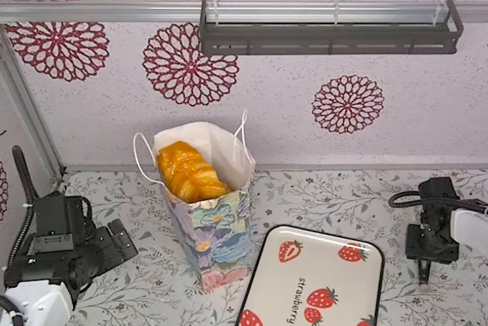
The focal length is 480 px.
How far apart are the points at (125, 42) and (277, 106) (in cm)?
36.5
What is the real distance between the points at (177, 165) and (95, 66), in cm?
32.2
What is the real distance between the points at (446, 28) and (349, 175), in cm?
41.6
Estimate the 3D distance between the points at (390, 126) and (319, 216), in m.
0.293
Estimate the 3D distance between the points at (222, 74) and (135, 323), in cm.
56.6
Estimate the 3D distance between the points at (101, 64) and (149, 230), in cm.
37.9
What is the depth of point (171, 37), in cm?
100.7
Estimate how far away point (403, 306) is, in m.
0.992
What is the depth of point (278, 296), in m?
1.001
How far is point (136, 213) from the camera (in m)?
1.151
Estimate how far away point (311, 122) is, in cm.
119.1
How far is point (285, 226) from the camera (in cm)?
111.0
